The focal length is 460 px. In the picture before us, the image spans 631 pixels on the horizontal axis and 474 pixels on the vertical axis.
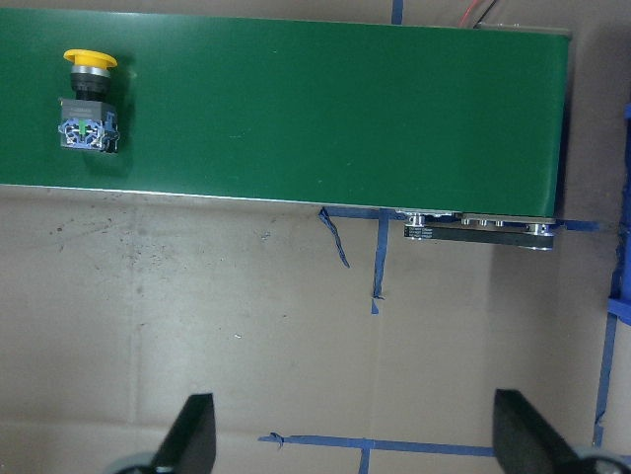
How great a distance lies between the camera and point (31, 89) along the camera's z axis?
1.279 ft

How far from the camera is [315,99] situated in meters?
0.38

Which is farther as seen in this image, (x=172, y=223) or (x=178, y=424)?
(x=172, y=223)

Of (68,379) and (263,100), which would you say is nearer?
(263,100)

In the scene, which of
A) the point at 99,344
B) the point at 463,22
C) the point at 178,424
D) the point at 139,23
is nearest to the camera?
the point at 178,424

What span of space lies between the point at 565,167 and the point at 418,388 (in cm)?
26.8

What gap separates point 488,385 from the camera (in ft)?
1.55

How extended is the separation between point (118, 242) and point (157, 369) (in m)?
0.14

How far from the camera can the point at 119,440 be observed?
1.592 feet

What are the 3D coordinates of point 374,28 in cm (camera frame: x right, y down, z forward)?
(4.4, -17.0, 37.7)

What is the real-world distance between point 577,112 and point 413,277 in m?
0.23

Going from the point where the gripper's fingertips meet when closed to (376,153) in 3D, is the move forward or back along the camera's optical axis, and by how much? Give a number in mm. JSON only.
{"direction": "forward", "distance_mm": 226}

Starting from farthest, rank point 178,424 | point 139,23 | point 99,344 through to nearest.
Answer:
point 99,344 → point 139,23 → point 178,424

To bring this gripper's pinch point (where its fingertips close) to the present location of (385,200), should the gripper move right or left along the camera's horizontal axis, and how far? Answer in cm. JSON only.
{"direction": "right", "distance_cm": 4.4}

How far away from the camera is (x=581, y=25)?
1.447 feet

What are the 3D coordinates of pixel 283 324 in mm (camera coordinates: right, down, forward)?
(-39, 94, 472)

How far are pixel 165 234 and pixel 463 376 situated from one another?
341 millimetres

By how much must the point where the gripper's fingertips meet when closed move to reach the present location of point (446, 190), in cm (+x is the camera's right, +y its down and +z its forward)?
(9.5, -9.7, 22.6)

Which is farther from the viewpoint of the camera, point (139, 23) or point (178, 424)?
point (139, 23)

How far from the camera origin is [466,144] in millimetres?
384

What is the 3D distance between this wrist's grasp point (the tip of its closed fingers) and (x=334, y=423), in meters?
0.35

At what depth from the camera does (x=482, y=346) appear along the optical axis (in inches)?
18.44

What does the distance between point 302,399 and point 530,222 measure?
28.4cm

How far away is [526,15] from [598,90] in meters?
0.10

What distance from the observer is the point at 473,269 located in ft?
1.52

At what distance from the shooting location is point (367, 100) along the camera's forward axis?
1.257ft

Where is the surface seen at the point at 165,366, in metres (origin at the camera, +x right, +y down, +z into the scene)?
(-0.164, 0.139, 0.478)
